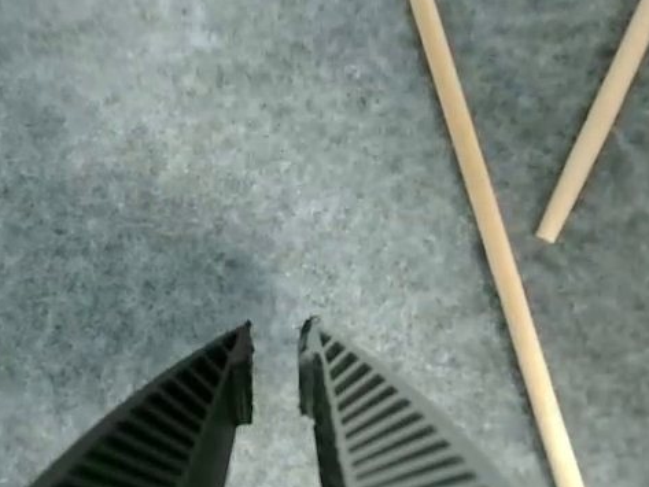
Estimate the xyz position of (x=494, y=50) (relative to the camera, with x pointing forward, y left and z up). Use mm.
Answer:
(151, -40, 46)

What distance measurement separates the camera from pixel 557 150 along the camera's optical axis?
148 mm

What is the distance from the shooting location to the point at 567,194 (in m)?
0.145

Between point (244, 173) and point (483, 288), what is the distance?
0.064m

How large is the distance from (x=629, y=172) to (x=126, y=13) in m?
0.129

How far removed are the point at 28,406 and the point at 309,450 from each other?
74 millimetres

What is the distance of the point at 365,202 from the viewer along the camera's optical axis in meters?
0.151

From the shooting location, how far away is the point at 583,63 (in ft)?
0.488

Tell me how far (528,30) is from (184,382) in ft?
0.367

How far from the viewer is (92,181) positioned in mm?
158

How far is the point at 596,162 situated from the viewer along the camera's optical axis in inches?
5.77

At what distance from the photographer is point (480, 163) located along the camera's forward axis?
0.483ft

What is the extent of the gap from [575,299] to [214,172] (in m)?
0.090

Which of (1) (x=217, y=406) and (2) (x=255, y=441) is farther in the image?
(2) (x=255, y=441)

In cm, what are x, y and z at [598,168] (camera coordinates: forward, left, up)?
(14.7, -6.2, 1.7)

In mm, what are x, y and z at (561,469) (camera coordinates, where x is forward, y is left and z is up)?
(140, -52, -50)

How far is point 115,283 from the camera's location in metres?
0.155

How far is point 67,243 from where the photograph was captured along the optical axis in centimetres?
15.7

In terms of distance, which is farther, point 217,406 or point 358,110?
point 358,110

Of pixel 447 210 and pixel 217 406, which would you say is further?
pixel 447 210

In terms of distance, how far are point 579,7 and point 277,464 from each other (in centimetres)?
12.8
